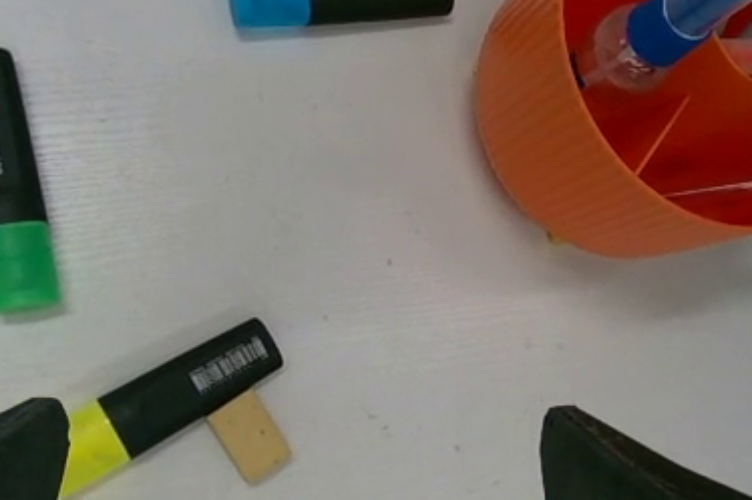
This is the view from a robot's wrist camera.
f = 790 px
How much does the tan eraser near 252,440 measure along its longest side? approx. 33 millimetres
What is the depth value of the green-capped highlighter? approx. 297 millimetres
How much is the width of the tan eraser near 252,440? approx. 22 millimetres
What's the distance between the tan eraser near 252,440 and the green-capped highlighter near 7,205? approx. 131 millimetres
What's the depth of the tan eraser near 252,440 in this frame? approx. 318 millimetres
